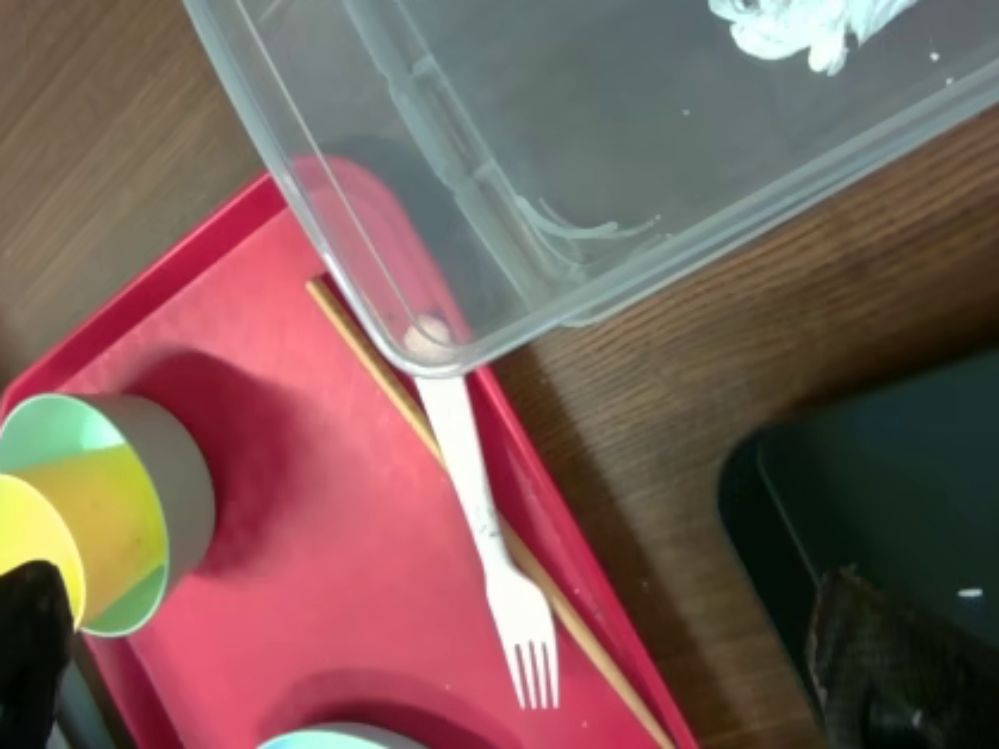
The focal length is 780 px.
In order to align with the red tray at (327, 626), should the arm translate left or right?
left
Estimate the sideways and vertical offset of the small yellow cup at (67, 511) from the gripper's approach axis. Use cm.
left 14.7, down 12.4
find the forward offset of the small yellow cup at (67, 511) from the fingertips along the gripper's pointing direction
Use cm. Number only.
17.1
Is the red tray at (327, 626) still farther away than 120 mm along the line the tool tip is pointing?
yes
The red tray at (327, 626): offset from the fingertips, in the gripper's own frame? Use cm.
left 5.4, down 21.3, forward 19.9
